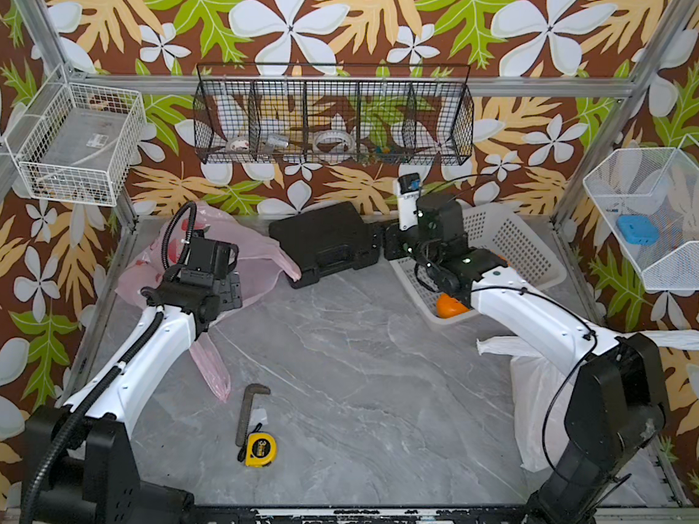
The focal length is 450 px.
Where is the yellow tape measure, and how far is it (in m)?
(261, 451), 0.823 m
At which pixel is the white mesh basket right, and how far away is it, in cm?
(681, 225), 83.4 cm
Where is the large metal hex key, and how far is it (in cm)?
(250, 390), 91.4 cm
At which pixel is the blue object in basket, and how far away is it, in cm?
(637, 229), 84.2 cm
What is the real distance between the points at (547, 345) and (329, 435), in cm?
48.0
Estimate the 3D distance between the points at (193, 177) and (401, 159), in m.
0.540
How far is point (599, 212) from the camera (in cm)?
84.2
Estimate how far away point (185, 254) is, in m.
0.678
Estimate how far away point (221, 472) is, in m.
0.829
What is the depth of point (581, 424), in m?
0.497
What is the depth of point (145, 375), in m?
0.498
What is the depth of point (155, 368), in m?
0.519
